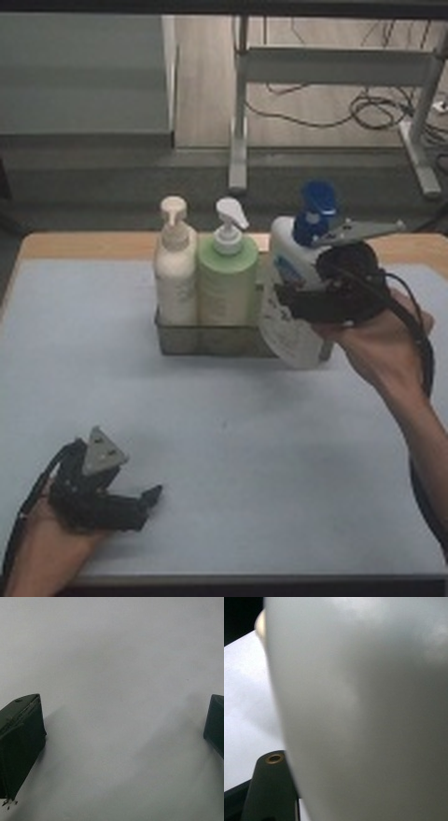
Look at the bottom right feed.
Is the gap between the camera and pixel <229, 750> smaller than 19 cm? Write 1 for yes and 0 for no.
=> 0
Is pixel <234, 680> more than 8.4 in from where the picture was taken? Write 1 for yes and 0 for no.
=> 1
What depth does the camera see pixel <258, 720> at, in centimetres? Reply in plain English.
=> Looking through the camera, pixel <258, 720> is about 35.5 cm away.
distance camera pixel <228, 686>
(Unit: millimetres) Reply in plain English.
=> The distance from the camera to pixel <228, 686> is 408 mm.
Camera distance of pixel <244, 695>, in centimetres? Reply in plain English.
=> Pixel <244, 695> appears at a camera distance of 39.0 cm.
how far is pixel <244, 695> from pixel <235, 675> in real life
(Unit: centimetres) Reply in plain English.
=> The estimated distance from pixel <244, 695> to pixel <235, 675> is 5.9 cm.
